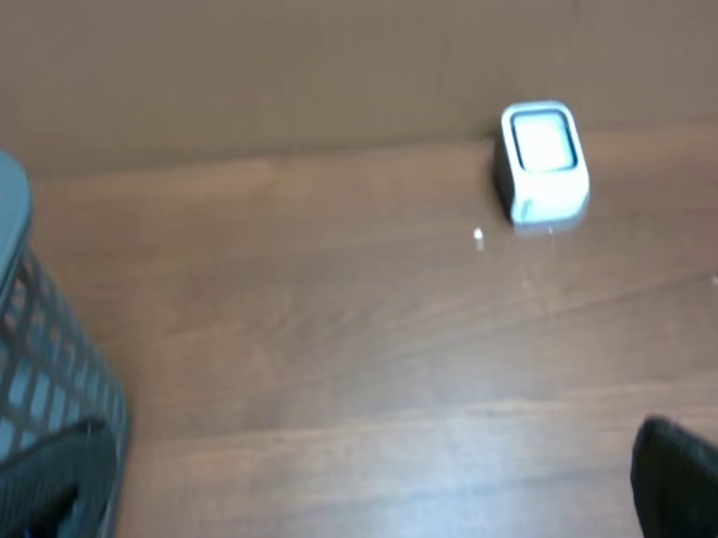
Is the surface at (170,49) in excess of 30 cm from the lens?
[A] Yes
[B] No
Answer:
A
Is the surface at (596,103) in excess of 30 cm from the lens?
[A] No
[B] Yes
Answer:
B
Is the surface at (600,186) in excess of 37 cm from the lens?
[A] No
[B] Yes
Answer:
B
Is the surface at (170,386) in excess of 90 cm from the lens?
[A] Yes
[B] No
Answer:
B
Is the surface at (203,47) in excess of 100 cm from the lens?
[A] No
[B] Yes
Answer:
A
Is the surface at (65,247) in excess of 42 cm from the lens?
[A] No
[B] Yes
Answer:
B
